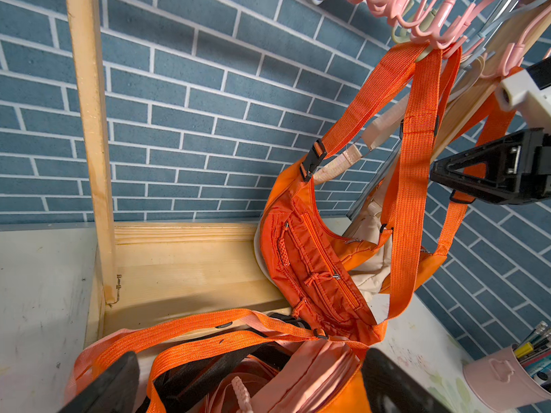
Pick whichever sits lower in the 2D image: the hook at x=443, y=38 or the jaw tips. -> the jaw tips
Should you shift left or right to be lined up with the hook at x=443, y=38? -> right
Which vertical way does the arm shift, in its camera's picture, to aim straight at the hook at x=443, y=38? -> up
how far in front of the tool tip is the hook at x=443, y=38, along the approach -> 0.273 meters
